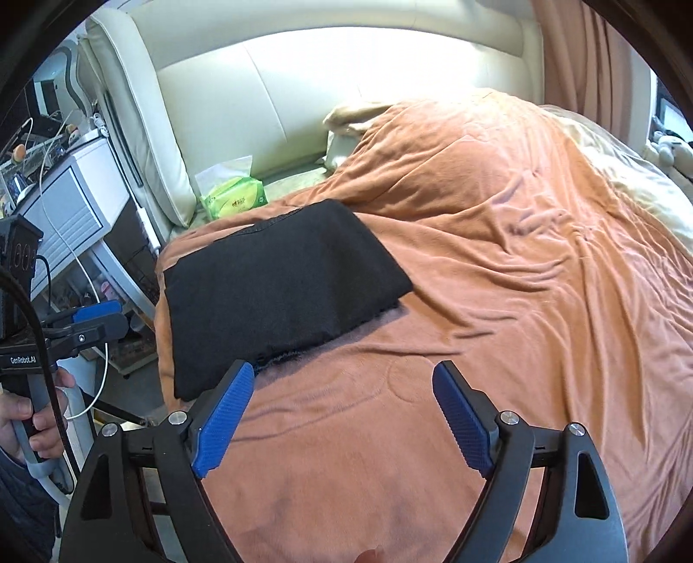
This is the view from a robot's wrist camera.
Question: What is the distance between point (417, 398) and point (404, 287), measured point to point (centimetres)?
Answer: roughly 13 centimetres

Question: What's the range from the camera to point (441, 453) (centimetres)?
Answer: roughly 20 centimetres

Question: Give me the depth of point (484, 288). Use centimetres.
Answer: roughly 32 centimetres

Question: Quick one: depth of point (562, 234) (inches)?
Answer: roughly 15 inches

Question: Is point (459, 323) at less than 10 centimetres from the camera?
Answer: nope

